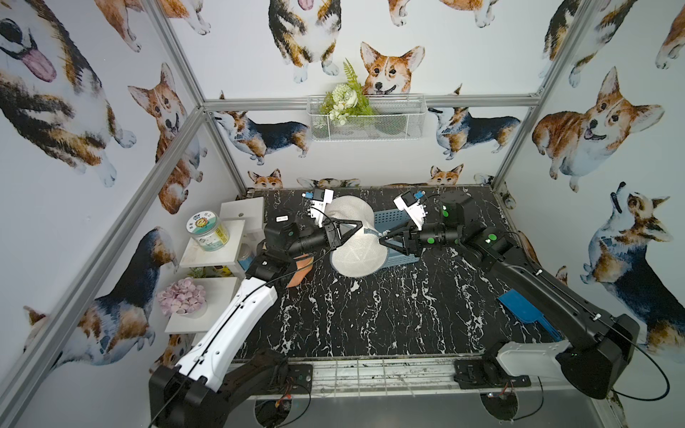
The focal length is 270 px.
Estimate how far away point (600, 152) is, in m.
0.751
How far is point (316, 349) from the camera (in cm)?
80.6
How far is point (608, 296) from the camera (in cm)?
72.9
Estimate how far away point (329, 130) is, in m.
0.894
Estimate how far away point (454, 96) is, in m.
0.956
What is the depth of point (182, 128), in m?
0.835
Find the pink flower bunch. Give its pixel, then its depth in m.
(183, 296), 0.642 m
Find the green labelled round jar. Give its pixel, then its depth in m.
(208, 232), 0.706 m
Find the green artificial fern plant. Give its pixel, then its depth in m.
(347, 100), 0.789 m
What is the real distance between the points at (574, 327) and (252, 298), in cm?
54.4
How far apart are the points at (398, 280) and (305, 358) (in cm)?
38.9
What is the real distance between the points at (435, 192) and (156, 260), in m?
1.055
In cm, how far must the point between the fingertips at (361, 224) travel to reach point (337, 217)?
6.3
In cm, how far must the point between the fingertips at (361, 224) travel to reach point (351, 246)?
6.5
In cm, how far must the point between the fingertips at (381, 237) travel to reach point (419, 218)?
11.1
